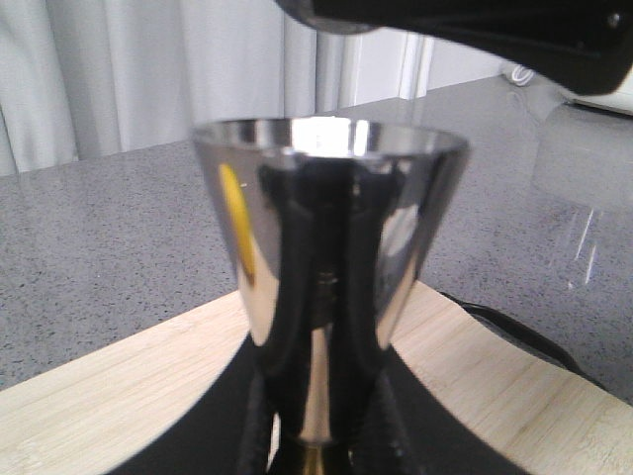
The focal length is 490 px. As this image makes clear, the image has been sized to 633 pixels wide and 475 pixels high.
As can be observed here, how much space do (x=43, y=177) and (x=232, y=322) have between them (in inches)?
12.77

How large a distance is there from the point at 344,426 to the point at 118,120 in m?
0.57

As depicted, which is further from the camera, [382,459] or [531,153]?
[531,153]

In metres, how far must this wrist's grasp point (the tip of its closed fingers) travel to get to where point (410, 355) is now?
0.18

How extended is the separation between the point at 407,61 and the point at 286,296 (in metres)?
0.83

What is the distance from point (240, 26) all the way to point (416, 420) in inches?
24.97

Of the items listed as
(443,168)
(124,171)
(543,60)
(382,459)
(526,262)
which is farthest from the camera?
(124,171)

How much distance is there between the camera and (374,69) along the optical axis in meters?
0.80

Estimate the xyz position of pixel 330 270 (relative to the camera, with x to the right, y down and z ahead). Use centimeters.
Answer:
(0.2, 0.8, 6.9)

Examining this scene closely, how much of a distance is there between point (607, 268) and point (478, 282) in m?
0.12

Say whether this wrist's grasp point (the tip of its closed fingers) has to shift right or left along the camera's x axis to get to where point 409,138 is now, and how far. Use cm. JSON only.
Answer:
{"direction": "right", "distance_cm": 2.8}

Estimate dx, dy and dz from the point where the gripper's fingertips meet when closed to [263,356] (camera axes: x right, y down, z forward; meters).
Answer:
(-0.008, -0.010, -0.037)

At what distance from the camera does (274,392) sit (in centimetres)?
8.1

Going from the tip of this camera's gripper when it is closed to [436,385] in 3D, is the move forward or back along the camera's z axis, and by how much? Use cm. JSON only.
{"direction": "forward", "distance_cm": 14.7}

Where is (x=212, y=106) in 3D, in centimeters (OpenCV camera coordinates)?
(-14.1, -14.9, 65.5)

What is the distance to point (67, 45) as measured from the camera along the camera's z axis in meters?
0.51

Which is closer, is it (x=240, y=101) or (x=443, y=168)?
(x=443, y=168)

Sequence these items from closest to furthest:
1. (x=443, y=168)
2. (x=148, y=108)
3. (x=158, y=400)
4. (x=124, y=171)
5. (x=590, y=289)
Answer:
(x=443, y=168) → (x=158, y=400) → (x=590, y=289) → (x=124, y=171) → (x=148, y=108)

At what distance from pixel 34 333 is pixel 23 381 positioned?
0.04 m

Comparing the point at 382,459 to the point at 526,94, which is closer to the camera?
the point at 382,459

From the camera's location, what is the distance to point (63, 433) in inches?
8.84

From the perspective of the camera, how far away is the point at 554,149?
67.2 centimetres

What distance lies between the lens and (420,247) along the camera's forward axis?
10.1cm

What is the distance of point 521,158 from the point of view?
2.090 ft

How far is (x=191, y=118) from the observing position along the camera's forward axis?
2.107 ft

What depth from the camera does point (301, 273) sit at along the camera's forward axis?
0.227ft

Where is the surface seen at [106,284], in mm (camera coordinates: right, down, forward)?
(-151, 48, 352)
